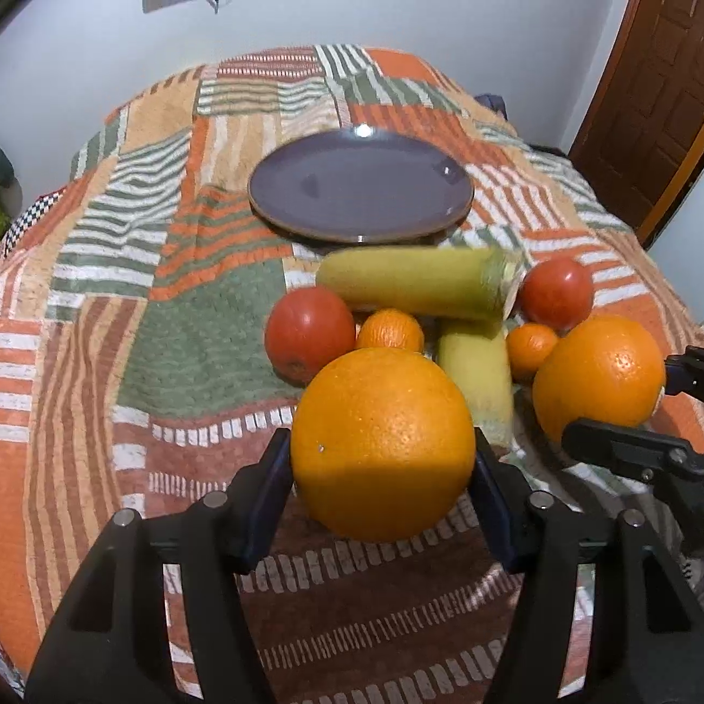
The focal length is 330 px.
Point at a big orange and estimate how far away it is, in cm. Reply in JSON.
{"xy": [383, 443], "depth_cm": 8.5}
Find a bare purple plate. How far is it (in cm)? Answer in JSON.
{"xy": [359, 187], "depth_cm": 26.6}
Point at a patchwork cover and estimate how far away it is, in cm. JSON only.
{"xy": [108, 324], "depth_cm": 16.2}
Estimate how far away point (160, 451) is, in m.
0.13
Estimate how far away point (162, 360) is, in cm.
16.7
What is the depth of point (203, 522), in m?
0.06
